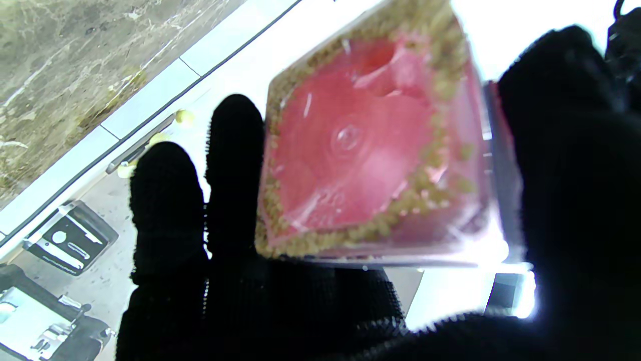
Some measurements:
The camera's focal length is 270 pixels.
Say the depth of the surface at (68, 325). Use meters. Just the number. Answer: 0.463
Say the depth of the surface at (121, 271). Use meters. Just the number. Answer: 0.505
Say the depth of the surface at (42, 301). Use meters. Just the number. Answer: 0.458
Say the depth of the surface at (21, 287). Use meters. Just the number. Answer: 0.451
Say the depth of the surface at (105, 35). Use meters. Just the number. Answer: 0.299
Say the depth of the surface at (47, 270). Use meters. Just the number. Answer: 0.468
